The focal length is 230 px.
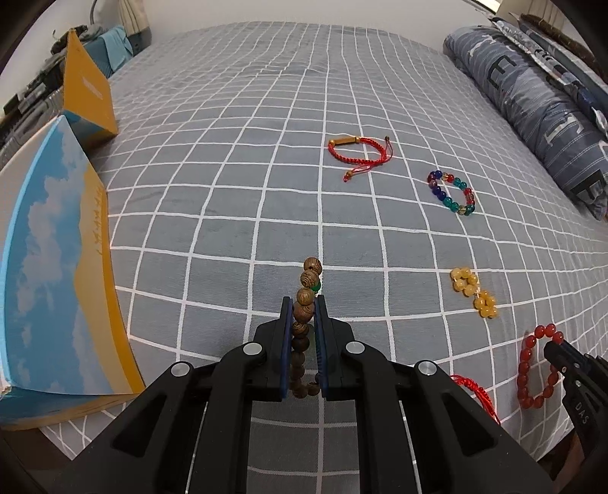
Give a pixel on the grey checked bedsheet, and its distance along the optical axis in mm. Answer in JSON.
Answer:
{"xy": [228, 189], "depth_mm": 201}

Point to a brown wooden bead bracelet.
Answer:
(306,296)

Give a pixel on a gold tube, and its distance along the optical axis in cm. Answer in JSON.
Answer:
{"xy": [345, 141], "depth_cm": 24.8}

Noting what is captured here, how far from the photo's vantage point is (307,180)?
0.211 m

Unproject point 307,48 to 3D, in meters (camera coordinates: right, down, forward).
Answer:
(0.017, -0.624, 0.525)

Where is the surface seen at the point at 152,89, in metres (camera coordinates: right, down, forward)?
(-0.368, -0.396, 0.384)

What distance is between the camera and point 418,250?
179mm

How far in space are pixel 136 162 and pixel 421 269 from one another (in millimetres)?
330

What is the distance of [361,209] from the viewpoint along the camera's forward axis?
19.6 centimetres

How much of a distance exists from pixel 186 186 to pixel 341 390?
214 mm

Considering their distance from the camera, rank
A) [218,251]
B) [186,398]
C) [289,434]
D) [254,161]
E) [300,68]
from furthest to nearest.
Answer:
[300,68] > [254,161] > [218,251] > [289,434] > [186,398]

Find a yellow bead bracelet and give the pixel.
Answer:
(475, 293)

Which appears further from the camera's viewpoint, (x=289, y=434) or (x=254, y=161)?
(x=254, y=161)

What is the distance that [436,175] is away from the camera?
23.3 centimetres

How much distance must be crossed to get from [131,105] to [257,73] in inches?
11.65

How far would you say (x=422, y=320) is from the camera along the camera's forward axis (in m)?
0.151

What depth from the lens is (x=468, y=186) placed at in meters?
0.233

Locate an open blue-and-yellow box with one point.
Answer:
(57, 265)

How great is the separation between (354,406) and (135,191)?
0.276 metres

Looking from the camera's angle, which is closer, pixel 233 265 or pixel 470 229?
pixel 233 265

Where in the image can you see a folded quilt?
(532,106)

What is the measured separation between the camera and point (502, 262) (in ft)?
0.588

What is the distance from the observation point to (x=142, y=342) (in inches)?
5.24
